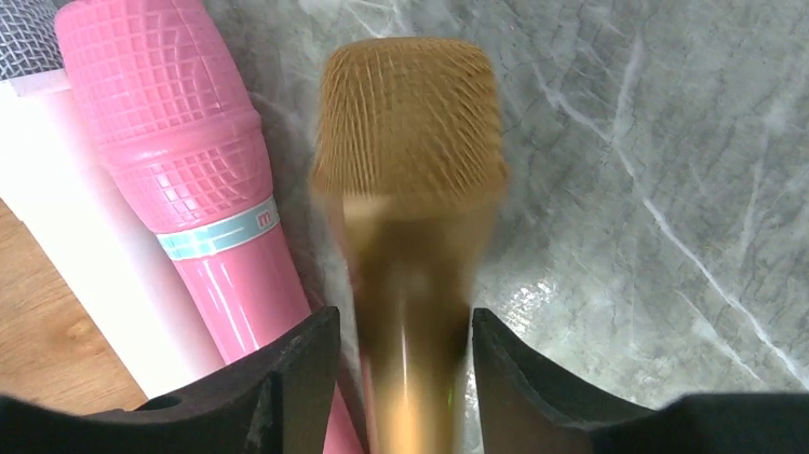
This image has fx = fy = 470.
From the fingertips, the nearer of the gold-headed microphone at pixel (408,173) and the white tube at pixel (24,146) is the gold-headed microphone.
